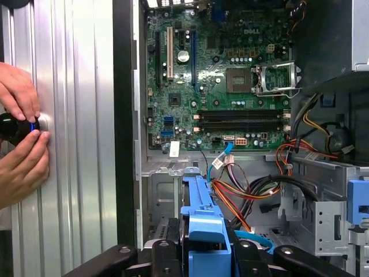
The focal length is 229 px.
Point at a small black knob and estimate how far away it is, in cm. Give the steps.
Location: (14, 128)
Edge pixels: (14, 145), (20, 120)
Span in the image = sqrt((20 - 14)^2 + (145 - 120)^2) = 26 px
Real span ≈ 4.5 cm
Distance from the camera = focal length * real span / span in the image = 229 * 4.5 / 26 = 39.6 cm
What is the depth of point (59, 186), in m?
0.425
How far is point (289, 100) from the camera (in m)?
0.397
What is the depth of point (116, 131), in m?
0.243
